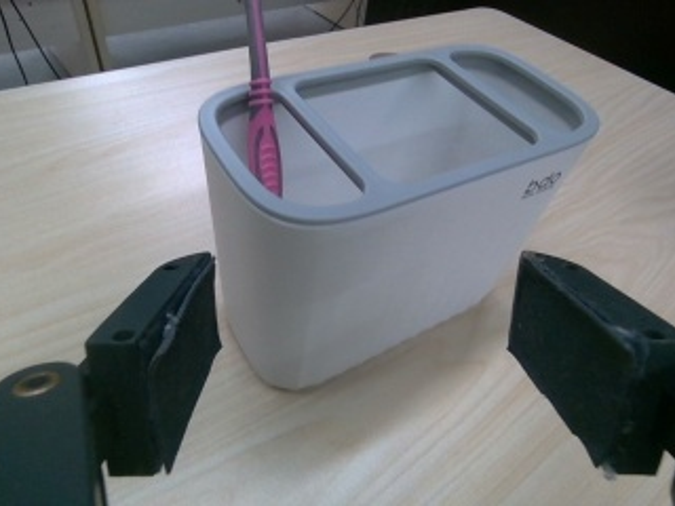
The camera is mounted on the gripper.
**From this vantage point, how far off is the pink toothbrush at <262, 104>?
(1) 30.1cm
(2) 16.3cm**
(2) 16.3cm

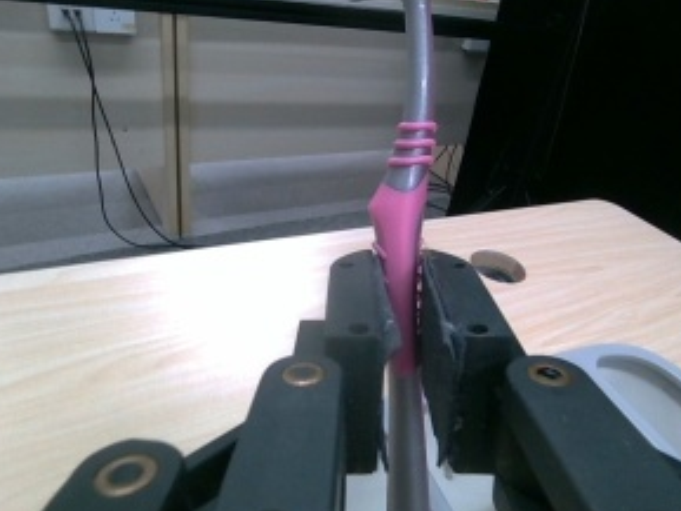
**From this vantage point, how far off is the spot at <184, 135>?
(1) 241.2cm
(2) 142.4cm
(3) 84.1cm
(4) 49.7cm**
(2) 142.4cm

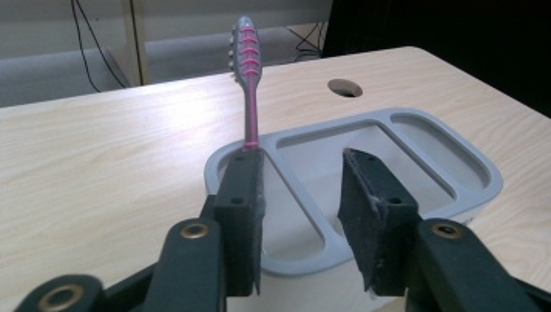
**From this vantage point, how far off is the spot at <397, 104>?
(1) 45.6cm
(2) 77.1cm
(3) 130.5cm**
(1) 45.6cm

